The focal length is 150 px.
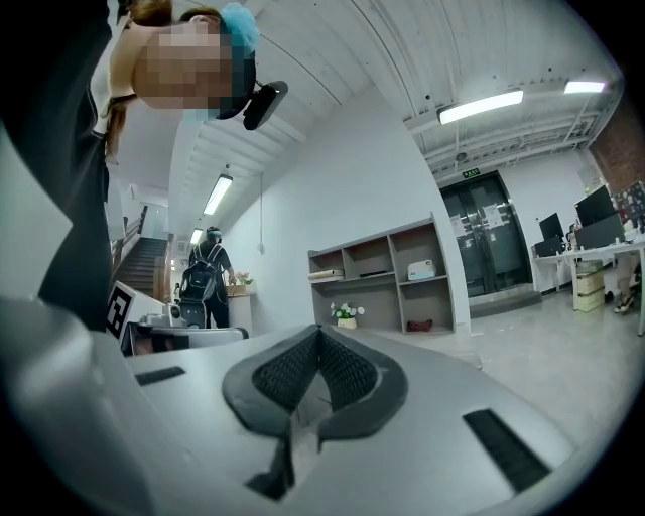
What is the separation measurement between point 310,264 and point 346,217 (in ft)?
1.509

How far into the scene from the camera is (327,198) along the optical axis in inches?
50.52

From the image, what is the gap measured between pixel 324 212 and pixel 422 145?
2122mm

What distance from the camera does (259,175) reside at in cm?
226.1

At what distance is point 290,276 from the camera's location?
1.523 metres

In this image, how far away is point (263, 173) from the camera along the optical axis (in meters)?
2.167

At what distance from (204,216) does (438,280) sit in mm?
4428

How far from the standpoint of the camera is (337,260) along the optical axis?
1.139 metres

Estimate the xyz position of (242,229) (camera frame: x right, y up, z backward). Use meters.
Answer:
(-1.445, 0.458, -2.476)

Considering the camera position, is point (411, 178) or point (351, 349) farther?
point (411, 178)

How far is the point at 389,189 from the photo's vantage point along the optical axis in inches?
36.72

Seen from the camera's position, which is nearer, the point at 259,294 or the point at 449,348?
the point at 449,348

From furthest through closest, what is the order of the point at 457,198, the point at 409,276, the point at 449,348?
the point at 457,198 > the point at 409,276 > the point at 449,348

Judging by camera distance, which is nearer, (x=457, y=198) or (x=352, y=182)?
(x=352, y=182)

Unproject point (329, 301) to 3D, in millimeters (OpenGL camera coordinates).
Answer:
(41, -371, -1168)

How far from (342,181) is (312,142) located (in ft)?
2.517

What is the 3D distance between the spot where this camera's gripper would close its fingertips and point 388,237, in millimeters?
800

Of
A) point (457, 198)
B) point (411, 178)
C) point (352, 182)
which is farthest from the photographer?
point (457, 198)

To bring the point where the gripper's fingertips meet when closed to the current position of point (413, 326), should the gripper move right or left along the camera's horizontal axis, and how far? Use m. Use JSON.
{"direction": "right", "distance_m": 0.499}

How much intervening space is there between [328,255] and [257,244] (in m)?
1.322

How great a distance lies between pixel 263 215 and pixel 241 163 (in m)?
0.950

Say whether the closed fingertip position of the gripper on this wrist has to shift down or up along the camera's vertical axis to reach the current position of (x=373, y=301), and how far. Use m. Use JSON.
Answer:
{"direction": "down", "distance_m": 0.254}

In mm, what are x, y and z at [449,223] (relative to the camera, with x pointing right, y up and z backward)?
(700, 177, -691)

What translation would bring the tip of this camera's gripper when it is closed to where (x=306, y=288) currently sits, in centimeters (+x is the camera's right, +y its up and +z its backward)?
(-14.9, -25.5, -125.3)

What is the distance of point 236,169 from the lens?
2054mm

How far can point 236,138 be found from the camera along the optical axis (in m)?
1.530

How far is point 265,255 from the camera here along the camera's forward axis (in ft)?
6.178
